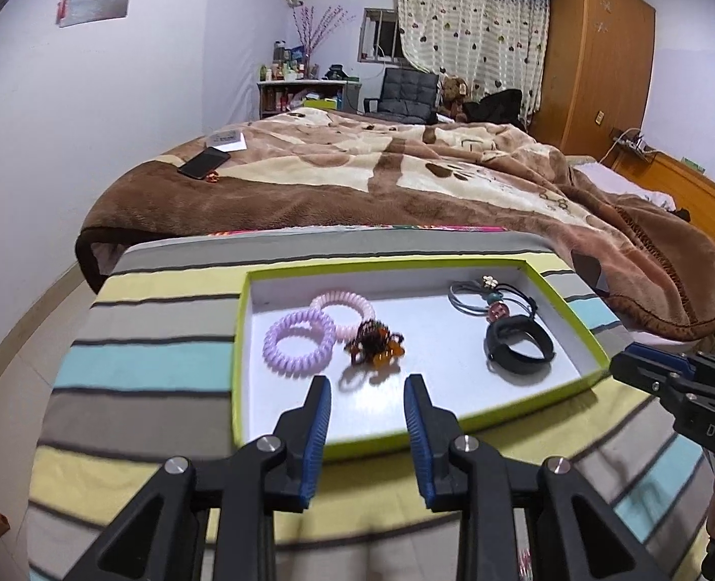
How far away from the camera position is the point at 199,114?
1.55 metres

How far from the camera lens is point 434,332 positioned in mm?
252

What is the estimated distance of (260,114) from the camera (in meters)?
2.21

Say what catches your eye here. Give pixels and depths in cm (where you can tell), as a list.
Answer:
- striped cushion (142, 361): 19.9 cm
- pink coil tie (346, 299)
- black wristband (519, 348)
- amber bead bracelet (375, 343)
- purple coil hair tie (298, 348)
- phone (203, 161): 70.0 cm

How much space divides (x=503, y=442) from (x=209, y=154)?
0.89 metres

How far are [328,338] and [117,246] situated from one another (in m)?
0.71

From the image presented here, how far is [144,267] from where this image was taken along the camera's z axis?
0.954 ft

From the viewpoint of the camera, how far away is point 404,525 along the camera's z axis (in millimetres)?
132

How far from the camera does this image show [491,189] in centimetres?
73.9

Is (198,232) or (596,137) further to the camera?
(596,137)

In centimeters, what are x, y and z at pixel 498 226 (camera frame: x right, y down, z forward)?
(29.6, -13.8, 60.0)

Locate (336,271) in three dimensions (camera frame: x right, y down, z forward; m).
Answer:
(-0.018, -0.016, 0.266)

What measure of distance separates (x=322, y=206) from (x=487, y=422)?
1.522 ft

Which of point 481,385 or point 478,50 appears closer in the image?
point 481,385

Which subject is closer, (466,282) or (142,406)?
(142,406)

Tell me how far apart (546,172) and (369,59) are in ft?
6.58

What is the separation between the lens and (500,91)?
1955 millimetres

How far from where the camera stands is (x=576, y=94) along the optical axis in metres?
1.24
